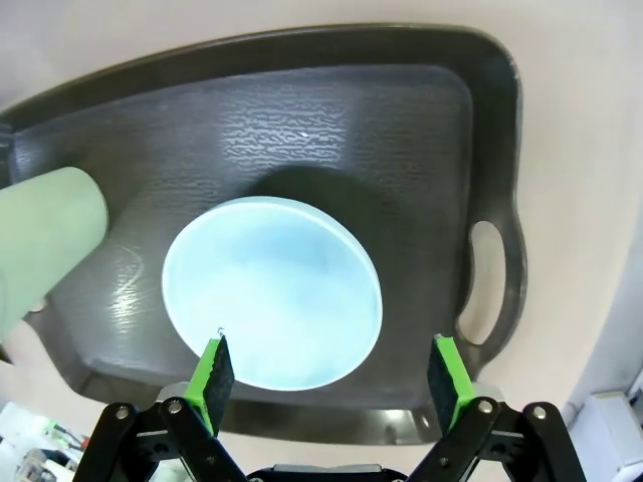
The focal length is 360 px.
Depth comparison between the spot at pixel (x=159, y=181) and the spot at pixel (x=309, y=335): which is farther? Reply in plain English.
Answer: The spot at pixel (x=159, y=181) is further away.
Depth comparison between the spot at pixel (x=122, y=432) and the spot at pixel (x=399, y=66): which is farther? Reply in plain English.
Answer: The spot at pixel (x=399, y=66).
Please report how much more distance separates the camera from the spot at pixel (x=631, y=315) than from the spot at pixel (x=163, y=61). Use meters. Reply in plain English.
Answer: By about 1.038 meters.
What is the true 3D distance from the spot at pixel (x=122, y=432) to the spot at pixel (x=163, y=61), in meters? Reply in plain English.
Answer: Roughly 0.169 meters in a straight line.
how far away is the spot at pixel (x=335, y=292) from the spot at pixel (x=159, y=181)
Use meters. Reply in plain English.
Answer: Around 0.133 meters, point to point.
